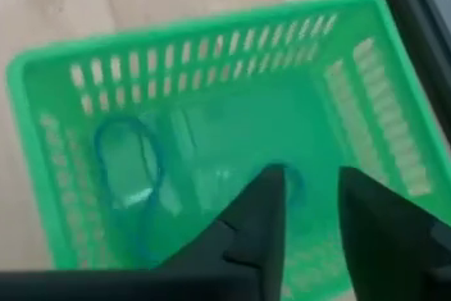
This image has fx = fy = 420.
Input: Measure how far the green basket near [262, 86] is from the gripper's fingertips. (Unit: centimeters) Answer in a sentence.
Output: The gap is 11.4 centimetres.
